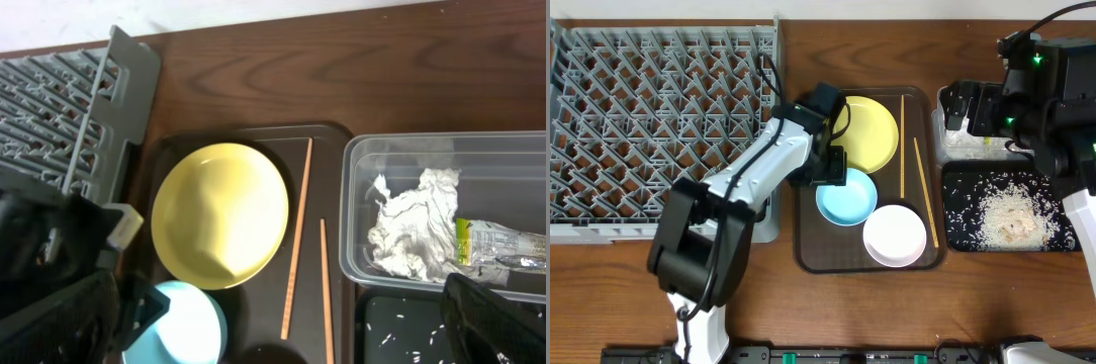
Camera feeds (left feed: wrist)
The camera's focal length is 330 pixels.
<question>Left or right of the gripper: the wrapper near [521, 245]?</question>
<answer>Right</answer>
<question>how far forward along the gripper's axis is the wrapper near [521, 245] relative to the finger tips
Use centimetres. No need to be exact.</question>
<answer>18 centimetres</answer>
